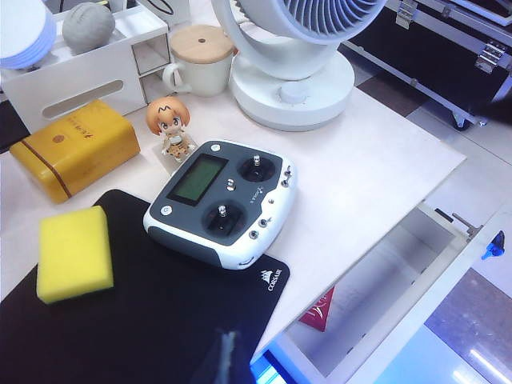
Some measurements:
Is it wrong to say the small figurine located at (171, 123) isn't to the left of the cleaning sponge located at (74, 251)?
No.
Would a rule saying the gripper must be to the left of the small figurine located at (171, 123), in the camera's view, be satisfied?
No.
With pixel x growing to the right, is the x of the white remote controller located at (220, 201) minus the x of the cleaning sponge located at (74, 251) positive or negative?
Positive.
